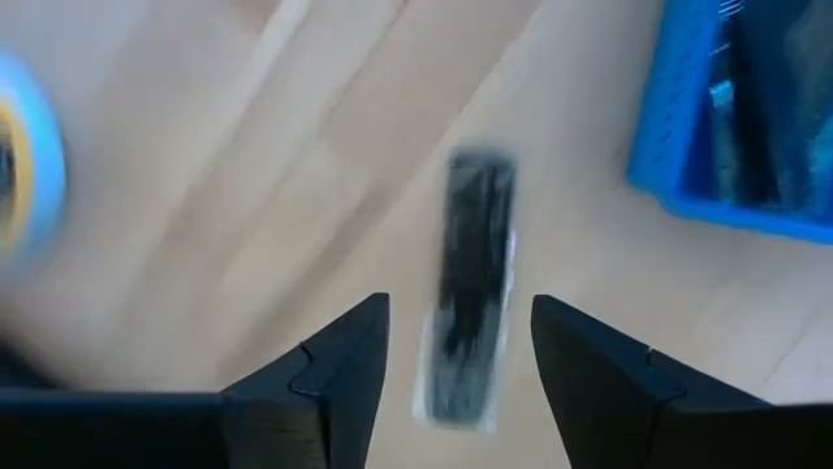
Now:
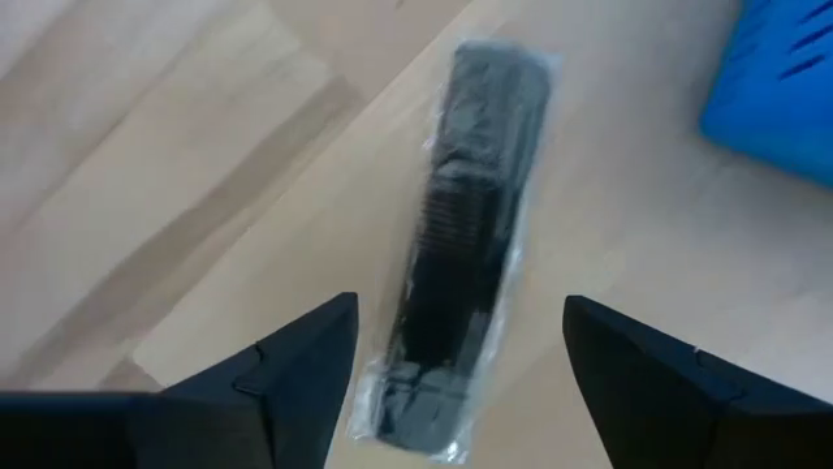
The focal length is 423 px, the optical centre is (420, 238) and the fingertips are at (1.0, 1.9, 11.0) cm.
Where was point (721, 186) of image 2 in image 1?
[654, 221]
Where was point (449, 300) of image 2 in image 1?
[467, 318]
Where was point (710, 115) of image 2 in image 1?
[632, 174]
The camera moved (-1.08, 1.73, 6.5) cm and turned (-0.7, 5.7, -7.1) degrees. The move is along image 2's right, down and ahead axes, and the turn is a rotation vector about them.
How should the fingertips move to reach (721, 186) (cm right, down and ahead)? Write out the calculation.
Same point in image 1: (654, 221)
Lens distortion: small
Without the rotation = (654, 221) rotated by (0.7, -5.7, 7.1) degrees = (602, 242)
Disparity in x = 602 - 721 = -119 px
Pixels from centre = 602 - 420 = 182 px
Depth = (focal length × move right - pixels from centre × move ahead) / disparity = (423 × (-1.08) - 182 × 6.5) / (-119) = (-456.84 - 1183) / (-119) = -1639.84 / (-119) = 13.8 cm
Right of the camera ≈ 10.0 cm
Down from the camera ≈ -1.7 cm
From the fingertips = (right, down, depth) - fingertips = (10.0, -1.7, 13.8) - (1.0, 1.9, 11.0) = (9.0, -3.6, 2.8) cm
If I closed now, would that point be between the fingertips? no
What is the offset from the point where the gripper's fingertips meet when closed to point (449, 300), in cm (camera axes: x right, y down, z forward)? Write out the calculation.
Same point in image 1: (467, 318)
Lens distortion: small
Without the rotation = (467, 318) rotated by (0.7, -5.7, 7.1) degrees = (415, 315)
Disparity in x = 415 - 449 = -34 px
Pixels from centre = 415 - 420 = -5 px
Depth = (focal length × move right - pixels from centre × move ahead) / disparity = (423 × (-1.08) - (-5) × 6.5) / (-34) = (-456.84 - (-32.5)) / (-34) = -424.34 / (-34) = 12.5 cm
Right of the camera = (x - centre x) × depth / focal length = (449 - 420) × 12.5 / 423 = 0.9 cm
Down from the camera = (y - centre y) × depth / focal length = (300 - 238) × 12.5 / 423 = 1.8 cm
From the fingertips = (right, down, depth) - fingertips = (0.9, 1.8, 12.5) - (1.0, 1.9, 11.0) = (-0.1, -0.1, 1.5) cm
If I closed now, would that point be between the fingertips? maybe
